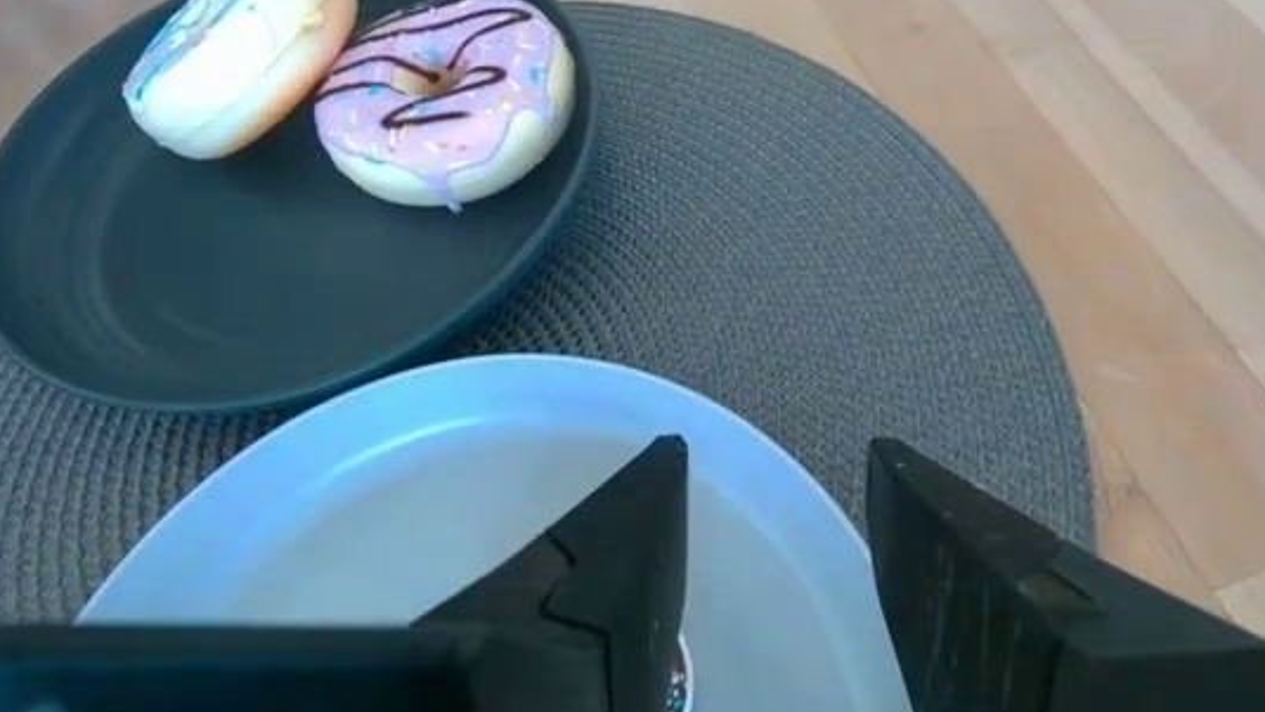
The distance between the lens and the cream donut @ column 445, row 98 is 0.232 m.
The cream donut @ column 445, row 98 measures 0.080 m across.
